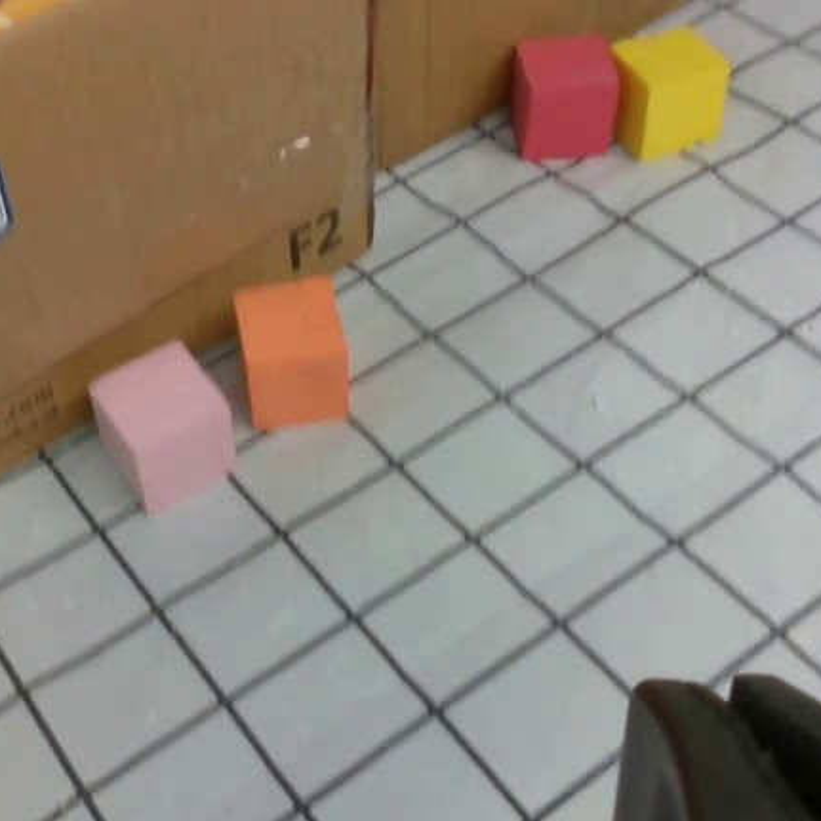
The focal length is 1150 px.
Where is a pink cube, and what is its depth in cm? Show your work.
Location: (162, 414)
Edge pixels: (133, 360), (199, 491)
Apparent size = √((199 - 133)² + (491 - 360)²) = 147 px
True size ≈ 5.0 cm
Distance = focal length · true size / apparent size = 1150 · 5.0 / 147 = 39.1 cm
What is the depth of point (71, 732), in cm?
34.5
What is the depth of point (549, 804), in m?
0.320
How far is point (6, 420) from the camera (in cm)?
38.9
